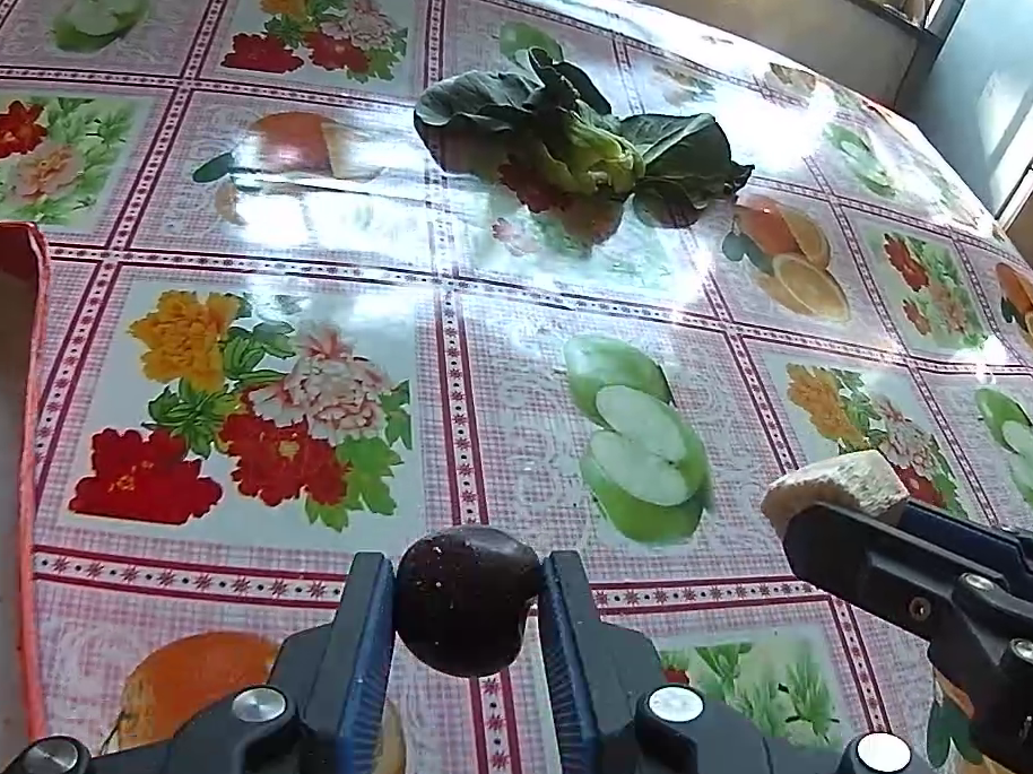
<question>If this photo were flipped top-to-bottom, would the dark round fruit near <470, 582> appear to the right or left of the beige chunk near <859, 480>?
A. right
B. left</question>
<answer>B.</answer>
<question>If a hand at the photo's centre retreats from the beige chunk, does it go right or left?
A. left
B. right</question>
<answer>A.</answer>
